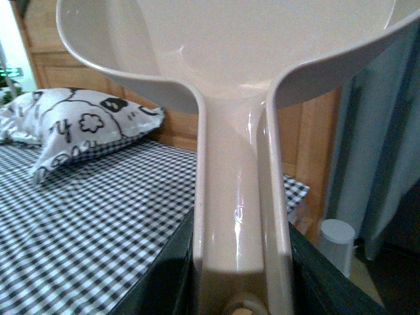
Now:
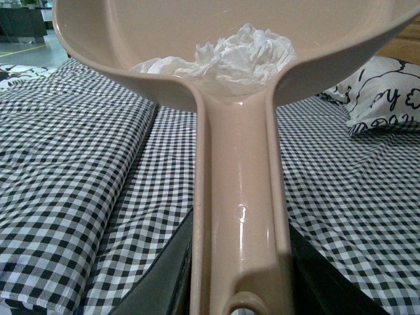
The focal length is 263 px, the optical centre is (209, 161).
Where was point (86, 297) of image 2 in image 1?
out of view
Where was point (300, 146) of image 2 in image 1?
hidden
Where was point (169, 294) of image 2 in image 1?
on the gripper
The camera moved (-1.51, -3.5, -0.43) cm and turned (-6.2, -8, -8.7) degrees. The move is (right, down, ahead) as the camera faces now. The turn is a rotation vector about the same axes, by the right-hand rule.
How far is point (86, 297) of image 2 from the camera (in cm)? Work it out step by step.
Same point in image 1: out of view, so can't triangulate
Estimated depth ≈ 34.2 cm
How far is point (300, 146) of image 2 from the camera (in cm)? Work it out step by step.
Same point in image 1: hidden, so can't triangulate
Estimated depth ≈ 76.9 cm
